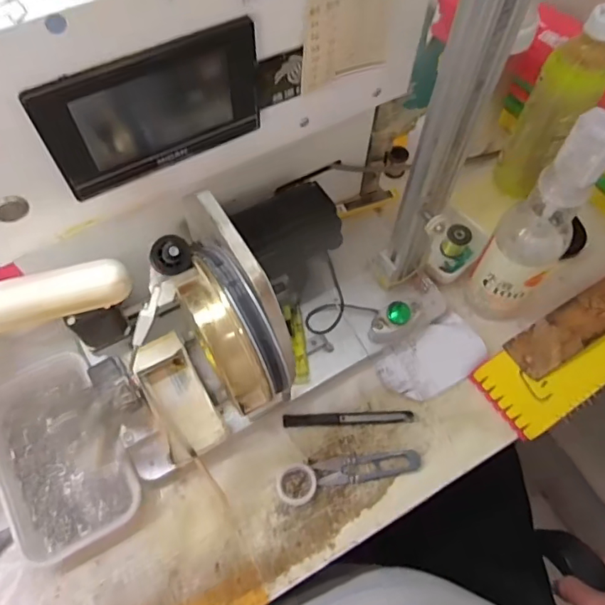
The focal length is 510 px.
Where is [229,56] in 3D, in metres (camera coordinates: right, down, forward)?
(-0.043, -0.146, 0.306)

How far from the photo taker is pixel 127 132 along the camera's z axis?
1.265 ft

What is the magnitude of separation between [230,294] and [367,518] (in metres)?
0.252

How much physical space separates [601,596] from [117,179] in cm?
56.0

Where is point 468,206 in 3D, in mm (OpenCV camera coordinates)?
(209, -120, 646)

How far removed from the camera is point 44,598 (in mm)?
416

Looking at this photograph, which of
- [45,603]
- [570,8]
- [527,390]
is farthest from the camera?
[570,8]

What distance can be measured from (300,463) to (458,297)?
241 millimetres

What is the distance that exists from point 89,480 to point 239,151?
31.8cm

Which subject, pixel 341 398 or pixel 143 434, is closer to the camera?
pixel 143 434

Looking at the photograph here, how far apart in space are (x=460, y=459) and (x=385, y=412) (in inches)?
3.08

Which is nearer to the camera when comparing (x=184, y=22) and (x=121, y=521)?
(x=184, y=22)

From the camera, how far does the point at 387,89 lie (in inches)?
16.40

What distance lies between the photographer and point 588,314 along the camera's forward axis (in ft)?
1.634

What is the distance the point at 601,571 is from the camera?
50.7 centimetres

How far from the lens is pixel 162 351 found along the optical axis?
0.458 meters

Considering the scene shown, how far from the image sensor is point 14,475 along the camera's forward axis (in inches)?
17.84

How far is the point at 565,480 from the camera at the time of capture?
3.254ft

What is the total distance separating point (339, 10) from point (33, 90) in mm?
188

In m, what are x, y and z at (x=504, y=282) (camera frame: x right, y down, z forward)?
(0.189, -0.019, 0.480)

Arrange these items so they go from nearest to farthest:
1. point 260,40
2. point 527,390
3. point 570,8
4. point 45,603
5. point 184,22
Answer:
point 184,22 → point 260,40 → point 45,603 → point 527,390 → point 570,8

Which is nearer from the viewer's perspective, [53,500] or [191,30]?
[191,30]

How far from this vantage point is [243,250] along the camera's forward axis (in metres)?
0.336
